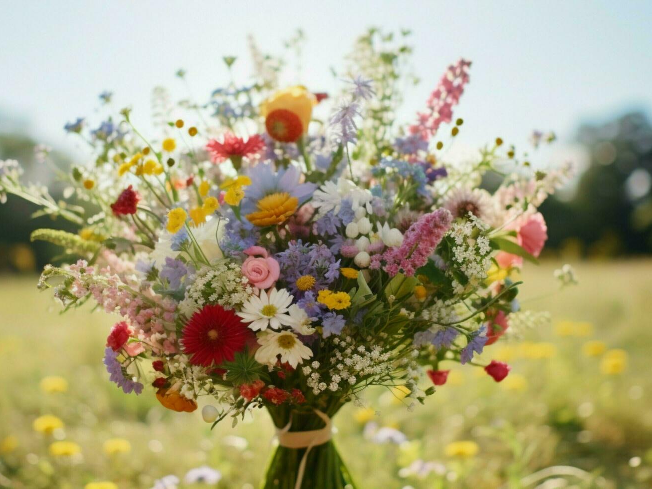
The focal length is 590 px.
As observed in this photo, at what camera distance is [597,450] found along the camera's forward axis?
8.79ft

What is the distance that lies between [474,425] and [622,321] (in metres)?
2.55

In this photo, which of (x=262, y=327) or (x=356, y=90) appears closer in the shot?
(x=262, y=327)

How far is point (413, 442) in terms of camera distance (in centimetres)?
246

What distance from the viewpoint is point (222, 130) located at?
1.43 meters

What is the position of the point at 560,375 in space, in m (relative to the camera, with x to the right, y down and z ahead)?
(1.26, 0.71, 3.22)

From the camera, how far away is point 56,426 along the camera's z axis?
224 centimetres

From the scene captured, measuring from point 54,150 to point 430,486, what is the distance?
1638 mm

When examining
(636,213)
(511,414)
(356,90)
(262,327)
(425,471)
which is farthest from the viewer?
(636,213)

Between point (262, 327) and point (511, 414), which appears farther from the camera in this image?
point (511, 414)

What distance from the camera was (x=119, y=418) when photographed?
3.12 metres

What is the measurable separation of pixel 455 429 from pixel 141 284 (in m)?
2.07

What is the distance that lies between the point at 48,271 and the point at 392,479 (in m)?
1.62

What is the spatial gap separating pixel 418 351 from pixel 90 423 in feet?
7.21

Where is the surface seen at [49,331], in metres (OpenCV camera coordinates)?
(-2.28, 0.72, 4.79)

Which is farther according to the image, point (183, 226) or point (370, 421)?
point (370, 421)

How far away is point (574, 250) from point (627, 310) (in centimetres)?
245

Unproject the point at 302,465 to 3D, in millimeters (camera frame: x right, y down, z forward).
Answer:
(-54, 508, 1354)

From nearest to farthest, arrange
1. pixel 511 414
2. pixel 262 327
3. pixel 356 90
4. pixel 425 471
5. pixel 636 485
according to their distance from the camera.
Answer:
1. pixel 262 327
2. pixel 356 90
3. pixel 425 471
4. pixel 636 485
5. pixel 511 414

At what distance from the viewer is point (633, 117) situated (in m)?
22.8

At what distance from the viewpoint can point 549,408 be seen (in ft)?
9.83

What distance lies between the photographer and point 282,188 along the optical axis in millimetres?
1128

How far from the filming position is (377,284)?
1.12 m
